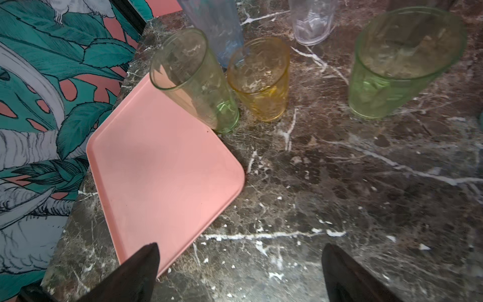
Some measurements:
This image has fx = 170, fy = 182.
what sideways move puts the gripper in line with the salmon-pink tray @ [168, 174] (m)? Reply in plain English. -> With respect to the gripper tips, the lateral displacement of the salmon-pink tray is 0.136 m left.
What is the up/down distance the TCP must travel in the tool frame to align with the frosted blue tumbler (m)? Reply in plain English. -> The end-effector-frame vertical offset from the gripper line to the frosted blue tumbler comes out to 0.150 m up.
Need the left-right offset of the frosted blue tumbler wrt the fingertips. Measure in m. Reply in plain English. -> The side offset from the fingertips to the frosted blue tumbler works out to 0.037 m left.
Distance the end effector must still advance to draw level with the salmon-pink tray (m)? Reply in plain English. -> The gripper's remaining advance to be level with the salmon-pink tray is 0.224 m.
